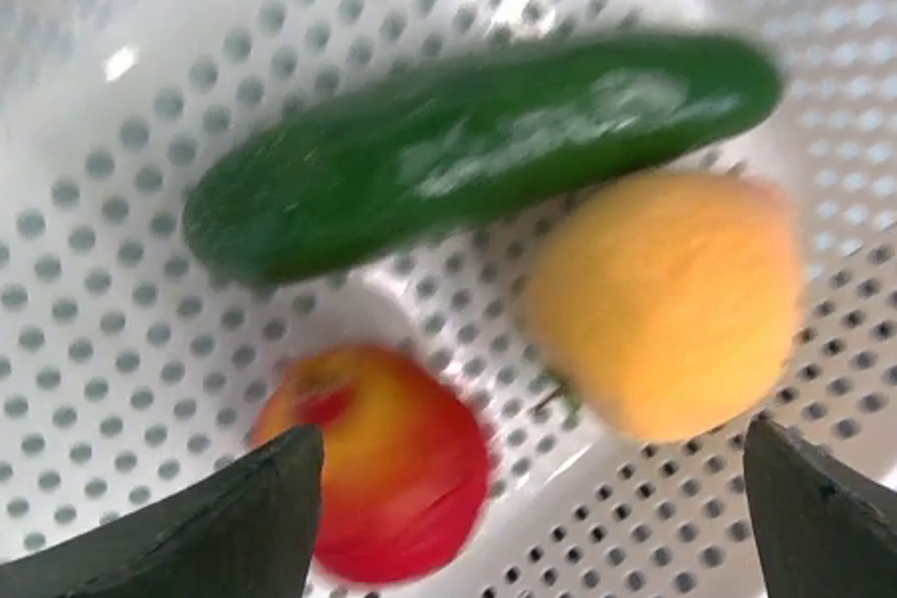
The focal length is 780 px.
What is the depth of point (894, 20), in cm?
20.4
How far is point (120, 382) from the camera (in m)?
0.220
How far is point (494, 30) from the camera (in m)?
0.223
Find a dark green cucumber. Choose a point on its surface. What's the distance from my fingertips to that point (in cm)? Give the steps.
Where the fingertips would meet: at (532, 432), depth ≈ 14.9 cm
Dark green cucumber: at (454, 144), depth ≈ 18.3 cm
Forward = object depth - fingertip depth = 18.3 - 14.9 = 3.4 cm
Right of the fingertips ≈ -1.9 cm
Down from the fingertips ≈ -6.4 cm
Distance = √(forward² + right² + down²) = √(3.4² + (-1.9)² + (-6.4)²) = 7.5 cm
